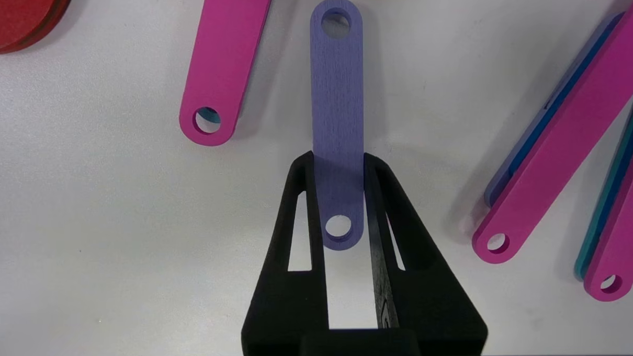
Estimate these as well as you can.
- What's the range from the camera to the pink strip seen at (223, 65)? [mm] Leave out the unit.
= 116
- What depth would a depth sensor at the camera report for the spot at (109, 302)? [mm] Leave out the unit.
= 148
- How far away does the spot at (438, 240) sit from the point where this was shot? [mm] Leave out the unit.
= 150
